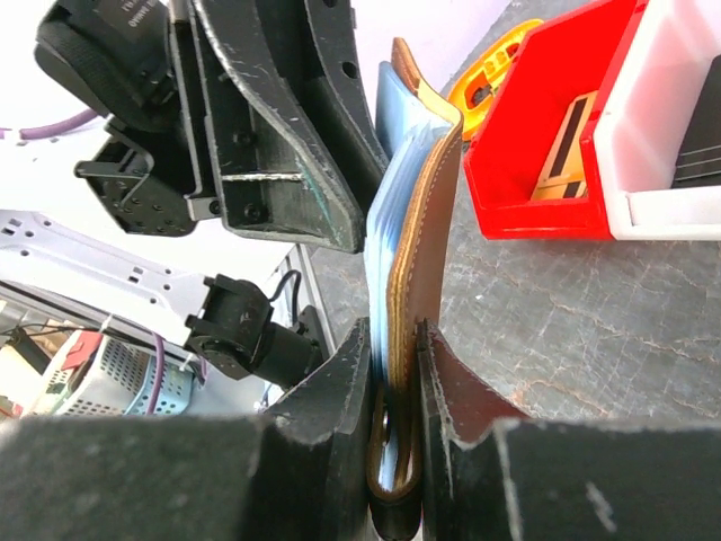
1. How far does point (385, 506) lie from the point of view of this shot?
Around 3.8 inches.
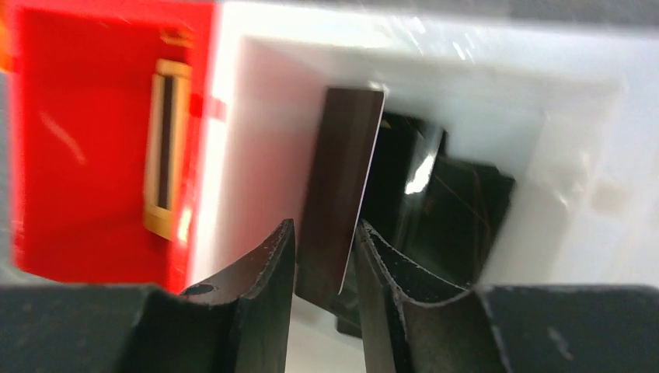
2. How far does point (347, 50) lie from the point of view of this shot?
Around 3.7 inches.
